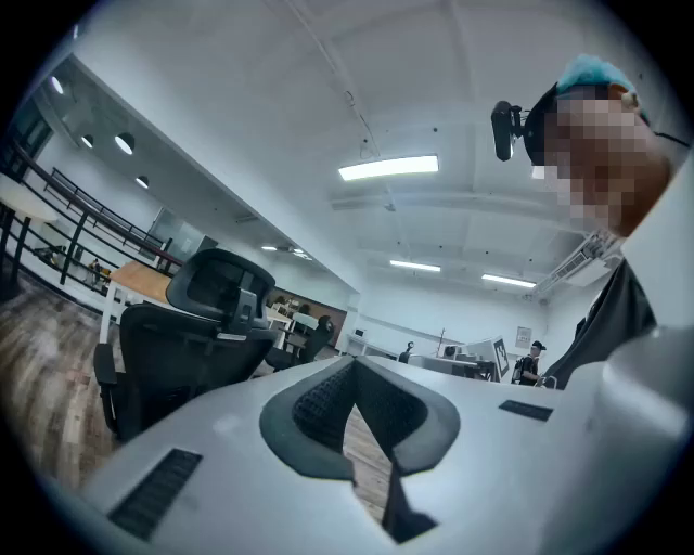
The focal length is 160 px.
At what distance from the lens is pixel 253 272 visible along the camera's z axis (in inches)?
17.28

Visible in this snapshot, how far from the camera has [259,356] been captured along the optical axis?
585mm

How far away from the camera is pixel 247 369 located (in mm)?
558

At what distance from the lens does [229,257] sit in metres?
0.379

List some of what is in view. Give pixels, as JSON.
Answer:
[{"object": "chair", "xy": [183, 348]}]

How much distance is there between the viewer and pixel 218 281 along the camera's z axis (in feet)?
1.271
